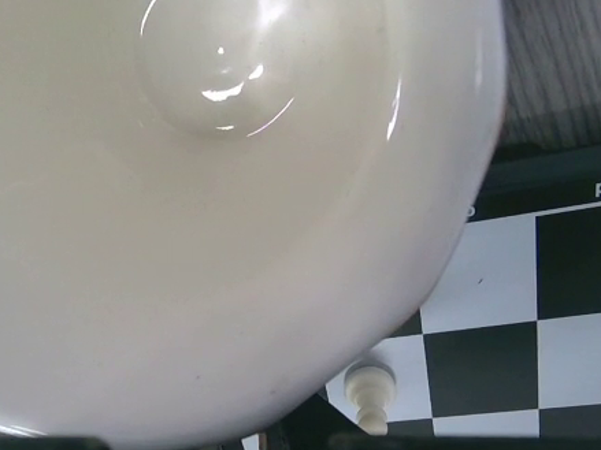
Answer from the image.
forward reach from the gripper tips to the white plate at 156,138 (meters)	0.03
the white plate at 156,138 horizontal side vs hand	left
